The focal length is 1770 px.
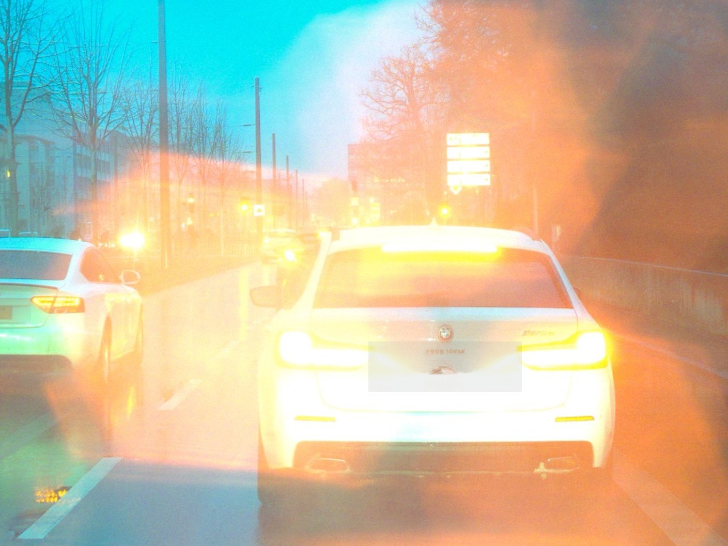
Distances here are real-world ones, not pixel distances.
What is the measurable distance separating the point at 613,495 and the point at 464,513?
0.68 metres

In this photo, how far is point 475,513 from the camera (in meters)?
8.14

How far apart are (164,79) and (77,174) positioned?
37.6 meters

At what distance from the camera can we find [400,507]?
8.10 meters

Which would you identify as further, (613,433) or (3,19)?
(3,19)

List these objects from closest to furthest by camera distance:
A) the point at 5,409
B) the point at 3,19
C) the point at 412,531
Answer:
the point at 412,531 → the point at 5,409 → the point at 3,19

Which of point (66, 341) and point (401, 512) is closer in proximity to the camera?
point (401, 512)

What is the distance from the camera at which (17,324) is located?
14733 millimetres

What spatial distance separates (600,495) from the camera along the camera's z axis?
8.15 meters

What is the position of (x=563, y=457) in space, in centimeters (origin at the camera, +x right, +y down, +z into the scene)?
(92, 84, 814)

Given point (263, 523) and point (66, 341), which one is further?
point (66, 341)

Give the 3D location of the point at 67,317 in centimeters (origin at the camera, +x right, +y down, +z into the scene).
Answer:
(-248, 37, 1481)

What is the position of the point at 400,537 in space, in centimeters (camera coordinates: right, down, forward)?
(16, 120, 810)

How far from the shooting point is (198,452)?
26.6 ft

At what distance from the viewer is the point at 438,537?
8.12 meters

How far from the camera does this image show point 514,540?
8.10 meters

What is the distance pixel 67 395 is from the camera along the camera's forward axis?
48.5 ft

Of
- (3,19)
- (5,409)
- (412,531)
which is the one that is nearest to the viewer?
(412,531)

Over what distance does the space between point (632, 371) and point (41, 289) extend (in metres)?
7.70

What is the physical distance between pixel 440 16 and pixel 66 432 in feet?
196

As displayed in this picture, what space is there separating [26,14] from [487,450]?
82.4 feet

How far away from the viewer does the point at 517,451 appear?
26.8 feet

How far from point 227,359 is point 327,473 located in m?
0.70
